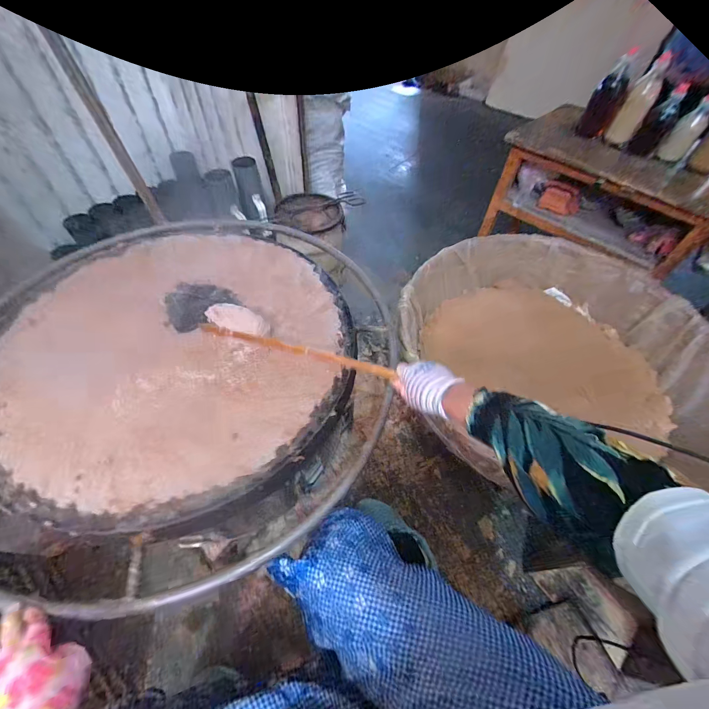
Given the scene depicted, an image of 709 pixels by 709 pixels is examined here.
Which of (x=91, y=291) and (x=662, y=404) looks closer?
(x=91, y=291)

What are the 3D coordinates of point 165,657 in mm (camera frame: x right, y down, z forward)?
(-441, 705, 743)

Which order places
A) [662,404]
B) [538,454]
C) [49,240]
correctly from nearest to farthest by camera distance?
[538,454]
[662,404]
[49,240]

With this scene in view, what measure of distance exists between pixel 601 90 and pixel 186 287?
1206 mm

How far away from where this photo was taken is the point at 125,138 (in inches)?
52.22

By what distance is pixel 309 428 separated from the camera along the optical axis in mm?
512

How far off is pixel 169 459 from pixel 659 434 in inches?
41.65

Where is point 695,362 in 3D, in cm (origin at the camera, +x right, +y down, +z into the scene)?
(85.6, 1.9, 80.1)

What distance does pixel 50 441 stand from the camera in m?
0.465

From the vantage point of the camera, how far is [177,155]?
4.814 ft

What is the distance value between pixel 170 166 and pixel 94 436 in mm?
1499

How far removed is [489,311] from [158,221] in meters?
1.098

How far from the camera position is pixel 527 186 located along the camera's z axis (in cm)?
105.4

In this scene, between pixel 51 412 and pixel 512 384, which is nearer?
pixel 51 412

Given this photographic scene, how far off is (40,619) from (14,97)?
152.8 cm

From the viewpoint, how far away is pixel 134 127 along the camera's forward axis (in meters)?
1.329

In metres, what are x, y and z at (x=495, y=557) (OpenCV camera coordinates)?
(0.390, 0.561, 0.883)

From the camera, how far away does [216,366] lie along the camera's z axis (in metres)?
0.559

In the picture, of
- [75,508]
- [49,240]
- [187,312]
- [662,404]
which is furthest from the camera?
[49,240]

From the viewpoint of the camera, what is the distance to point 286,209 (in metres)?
1.163

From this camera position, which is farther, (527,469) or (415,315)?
(415,315)

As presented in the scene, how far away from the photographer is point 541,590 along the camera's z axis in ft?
2.713

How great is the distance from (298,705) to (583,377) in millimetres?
998
